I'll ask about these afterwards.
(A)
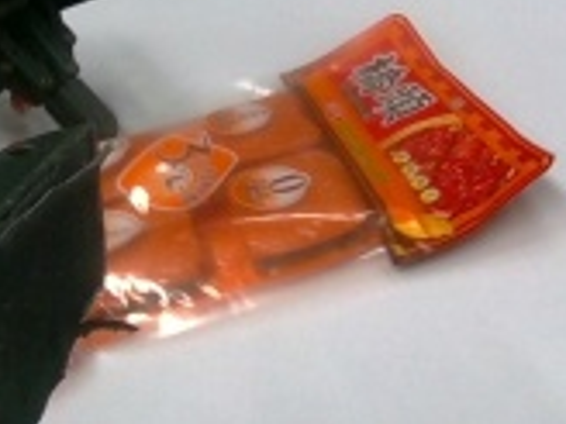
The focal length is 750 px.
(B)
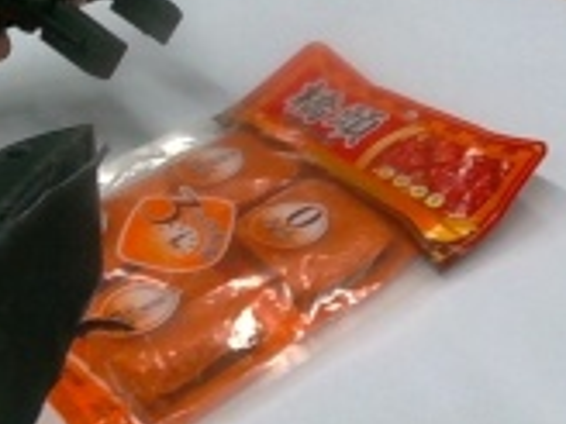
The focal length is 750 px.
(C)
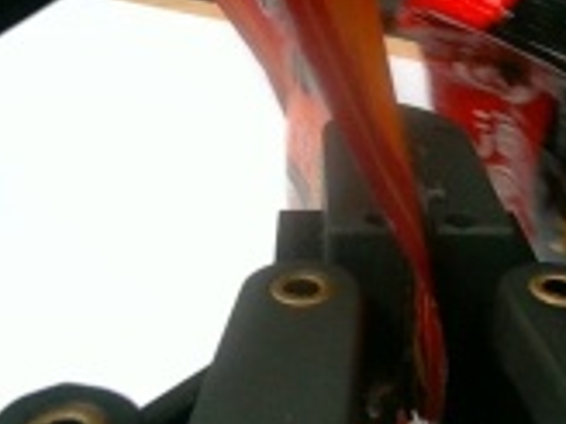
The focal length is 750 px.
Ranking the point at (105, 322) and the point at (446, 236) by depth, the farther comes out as the point at (105, 322).
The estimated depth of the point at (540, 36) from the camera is 16.4 cm.
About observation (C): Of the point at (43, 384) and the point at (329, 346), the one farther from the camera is the point at (43, 384).
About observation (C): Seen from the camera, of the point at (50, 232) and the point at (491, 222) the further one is the point at (50, 232).
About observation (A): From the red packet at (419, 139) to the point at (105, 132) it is 17.4 cm.
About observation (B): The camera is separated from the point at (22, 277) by 7.8 cm.
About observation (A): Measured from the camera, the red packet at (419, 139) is 38.1 cm away.
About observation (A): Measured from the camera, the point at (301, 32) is 52.7 cm away.
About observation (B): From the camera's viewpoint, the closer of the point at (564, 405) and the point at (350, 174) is the point at (564, 405).
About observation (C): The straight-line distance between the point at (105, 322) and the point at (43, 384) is 4.3 cm.
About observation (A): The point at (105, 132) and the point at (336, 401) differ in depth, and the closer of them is the point at (336, 401).
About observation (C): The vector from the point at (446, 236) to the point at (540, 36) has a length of 10.4 cm.
